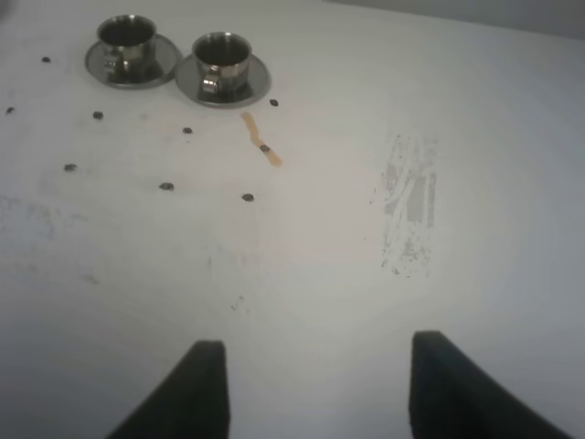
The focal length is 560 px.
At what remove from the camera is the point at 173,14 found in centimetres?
66.5

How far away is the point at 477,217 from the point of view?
1.633ft

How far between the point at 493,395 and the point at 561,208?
45.1 centimetres

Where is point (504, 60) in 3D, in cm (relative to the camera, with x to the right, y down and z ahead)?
(24.4, -18.6, 65.4)

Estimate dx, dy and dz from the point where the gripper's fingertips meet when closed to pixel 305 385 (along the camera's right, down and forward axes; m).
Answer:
(0.005, 0.085, 0.267)

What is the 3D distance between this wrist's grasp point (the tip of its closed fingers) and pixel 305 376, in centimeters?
28.3

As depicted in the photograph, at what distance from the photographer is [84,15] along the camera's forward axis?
65.0cm

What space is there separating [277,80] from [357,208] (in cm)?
19.3

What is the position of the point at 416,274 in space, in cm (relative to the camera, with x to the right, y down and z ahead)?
(9.9, 4.4, 45.3)

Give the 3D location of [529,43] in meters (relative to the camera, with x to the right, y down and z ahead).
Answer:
(0.284, -0.214, 0.680)

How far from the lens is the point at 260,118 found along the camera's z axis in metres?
0.561

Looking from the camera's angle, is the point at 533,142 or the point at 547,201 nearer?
the point at 547,201

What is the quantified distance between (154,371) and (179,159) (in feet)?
0.680

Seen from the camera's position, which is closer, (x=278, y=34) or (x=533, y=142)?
(x=533, y=142)

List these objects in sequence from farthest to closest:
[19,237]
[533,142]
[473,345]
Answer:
[533,142]
[19,237]
[473,345]

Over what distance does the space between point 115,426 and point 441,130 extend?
51.7 centimetres

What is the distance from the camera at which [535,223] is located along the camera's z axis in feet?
1.631

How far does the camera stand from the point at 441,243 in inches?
18.72

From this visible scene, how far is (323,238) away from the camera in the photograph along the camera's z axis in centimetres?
47.0

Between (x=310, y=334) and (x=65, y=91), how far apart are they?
357 millimetres

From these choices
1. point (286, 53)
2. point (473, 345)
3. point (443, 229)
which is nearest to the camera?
point (473, 345)

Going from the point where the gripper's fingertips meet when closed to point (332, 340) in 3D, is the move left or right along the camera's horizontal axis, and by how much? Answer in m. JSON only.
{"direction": "right", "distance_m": 0.025}

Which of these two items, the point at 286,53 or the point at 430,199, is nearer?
the point at 430,199

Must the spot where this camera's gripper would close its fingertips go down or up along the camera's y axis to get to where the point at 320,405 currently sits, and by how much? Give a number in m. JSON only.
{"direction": "down", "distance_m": 0.096}

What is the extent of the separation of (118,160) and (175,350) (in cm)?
20.1

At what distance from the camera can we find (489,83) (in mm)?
624

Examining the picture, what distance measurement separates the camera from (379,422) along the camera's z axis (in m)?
0.375
